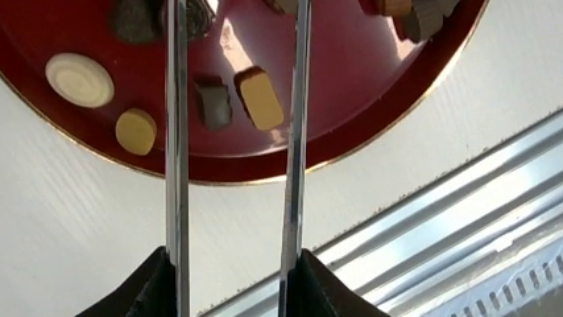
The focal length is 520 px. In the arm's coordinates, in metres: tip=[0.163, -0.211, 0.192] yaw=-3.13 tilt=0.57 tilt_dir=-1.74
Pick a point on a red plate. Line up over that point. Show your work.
Red plate: at (85, 8)
Spot straight below the gripper: (201, 134)
Offset right in the image: about -0.062 m
Offset up in the image: about 0.072 m
Image right, in the arm's axes = (cos(yaw), sin(yaw)) = (cos(-3.13), sin(-3.13)) = (-1.000, -0.012)
Image up, in the arm's axes = (-sin(yaw), cos(yaw)) = (0.012, -1.000)
Move = offset right * image right + offset up * image up = -0.062 * (-1.000, -0.012) + 0.072 * (0.012, -1.000) = (0.063, -0.071) m
Target = tip + move = (0.163, -0.211) + (0.063, -0.071) = (0.226, -0.282) m
Distance to move = sqrt(0.063^2 + (-0.071)^2) = 0.095 m
Lined up before moving (within 0.02 m)? 0.095 >= 0.02, so no
